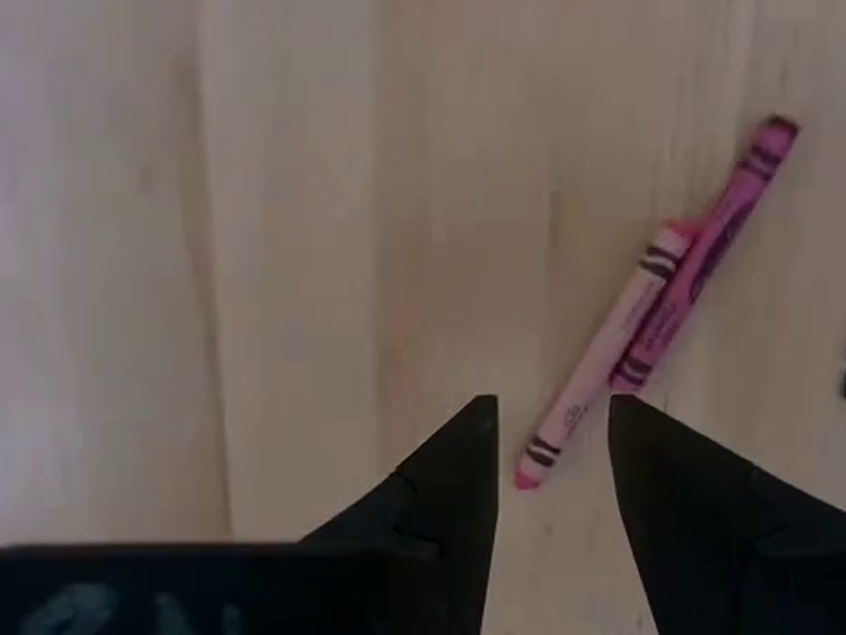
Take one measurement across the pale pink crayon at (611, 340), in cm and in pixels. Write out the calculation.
Actual size ~ 9.0 cm
Edge pixels: (520, 489), (684, 223)
Apparent size = sqrt((684 - 520)**2 + (489 - 223)**2) = 312 px
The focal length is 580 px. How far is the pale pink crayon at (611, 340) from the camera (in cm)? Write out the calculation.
Depth = focal length * actual size / apparent size = 580 * 9.0 / 312 = 16.7 cm
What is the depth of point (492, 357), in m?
0.17
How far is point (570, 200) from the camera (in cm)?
15.7
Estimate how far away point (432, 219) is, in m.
0.16
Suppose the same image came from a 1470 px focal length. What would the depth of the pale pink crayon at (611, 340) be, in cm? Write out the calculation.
Depth = focal length * actual size / apparent size = 1470 * 9.0 / 312 = 42.4 cm
